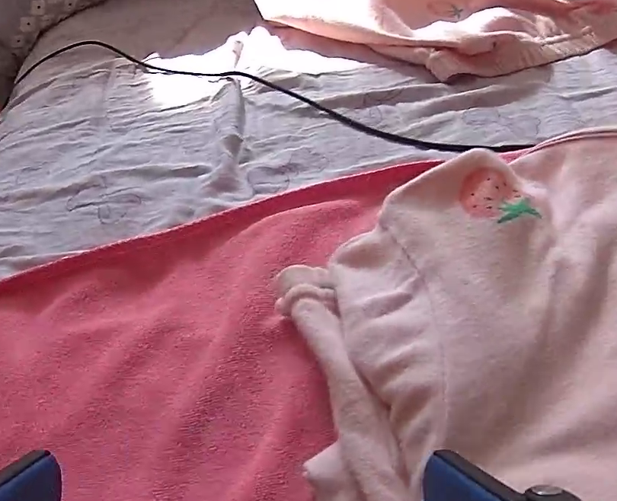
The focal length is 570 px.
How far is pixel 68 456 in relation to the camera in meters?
0.201

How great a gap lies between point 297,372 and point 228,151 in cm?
18.2

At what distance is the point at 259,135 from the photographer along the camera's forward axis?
0.382 meters

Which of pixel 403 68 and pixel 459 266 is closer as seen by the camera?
pixel 459 266

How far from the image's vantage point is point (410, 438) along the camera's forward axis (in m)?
0.166

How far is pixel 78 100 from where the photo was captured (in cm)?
47.9

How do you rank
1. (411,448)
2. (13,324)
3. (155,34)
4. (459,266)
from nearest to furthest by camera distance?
(411,448), (459,266), (13,324), (155,34)

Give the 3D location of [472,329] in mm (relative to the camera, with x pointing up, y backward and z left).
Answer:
(-24, -175, -52)

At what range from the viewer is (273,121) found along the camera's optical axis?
0.395 meters

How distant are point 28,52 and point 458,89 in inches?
22.75

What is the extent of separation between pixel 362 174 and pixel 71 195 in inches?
7.53

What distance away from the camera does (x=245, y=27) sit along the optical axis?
0.536 meters

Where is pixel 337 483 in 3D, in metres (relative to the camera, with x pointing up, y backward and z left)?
(-0.073, -0.169, -0.010)

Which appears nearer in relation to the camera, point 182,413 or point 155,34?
point 182,413

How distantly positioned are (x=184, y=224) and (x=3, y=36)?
0.560m

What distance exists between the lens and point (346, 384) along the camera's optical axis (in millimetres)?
186

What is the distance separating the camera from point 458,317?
0.179m

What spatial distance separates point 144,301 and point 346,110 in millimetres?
205

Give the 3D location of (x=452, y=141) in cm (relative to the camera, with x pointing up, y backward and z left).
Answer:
(7.0, -34.8, -9.1)

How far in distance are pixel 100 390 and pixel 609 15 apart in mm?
511

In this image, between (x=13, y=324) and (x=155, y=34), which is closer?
(x=13, y=324)

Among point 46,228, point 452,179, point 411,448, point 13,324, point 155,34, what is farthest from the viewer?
point 155,34

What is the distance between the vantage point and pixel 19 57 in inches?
26.53
